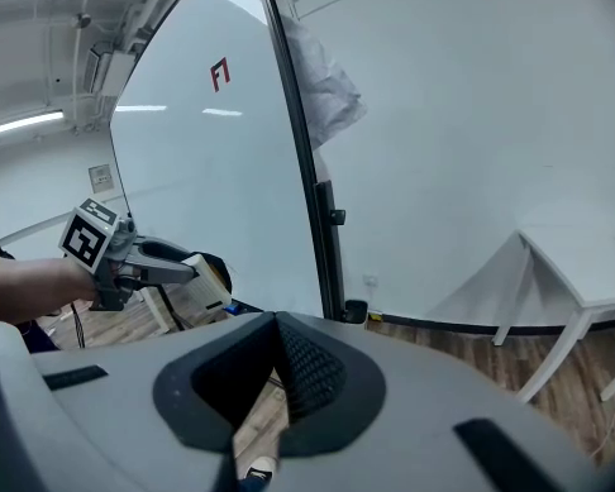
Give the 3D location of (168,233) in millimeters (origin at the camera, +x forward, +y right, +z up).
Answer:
(624, -539, 39)

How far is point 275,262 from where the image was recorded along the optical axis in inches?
15.67

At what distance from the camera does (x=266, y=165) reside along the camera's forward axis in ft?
0.997

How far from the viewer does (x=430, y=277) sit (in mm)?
1132

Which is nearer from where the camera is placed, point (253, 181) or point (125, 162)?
point (253, 181)

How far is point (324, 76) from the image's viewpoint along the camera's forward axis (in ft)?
0.725

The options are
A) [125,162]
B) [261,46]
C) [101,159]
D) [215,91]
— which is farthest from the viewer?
[101,159]

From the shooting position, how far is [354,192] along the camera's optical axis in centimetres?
112.6

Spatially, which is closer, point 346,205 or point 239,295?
point 239,295

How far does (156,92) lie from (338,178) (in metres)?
1.009

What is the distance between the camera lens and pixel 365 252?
1266mm

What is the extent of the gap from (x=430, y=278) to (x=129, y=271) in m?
1.393

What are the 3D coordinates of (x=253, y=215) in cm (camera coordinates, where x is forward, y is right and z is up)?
(36.8, -10.7, 6.1)

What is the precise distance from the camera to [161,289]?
1081 mm

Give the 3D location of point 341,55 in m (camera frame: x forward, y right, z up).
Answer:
(0.780, 0.241, 1.061)

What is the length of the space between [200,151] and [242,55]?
0.228 metres

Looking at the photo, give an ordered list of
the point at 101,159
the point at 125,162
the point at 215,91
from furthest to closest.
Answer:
the point at 101,159, the point at 125,162, the point at 215,91

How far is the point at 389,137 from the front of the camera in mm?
908

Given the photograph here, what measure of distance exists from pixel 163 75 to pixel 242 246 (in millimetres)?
534

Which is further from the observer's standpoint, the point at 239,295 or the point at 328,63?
the point at 239,295

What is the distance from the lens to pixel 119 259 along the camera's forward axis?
0.570 ft

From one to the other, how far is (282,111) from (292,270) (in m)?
0.287

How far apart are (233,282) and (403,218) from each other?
3.198 ft
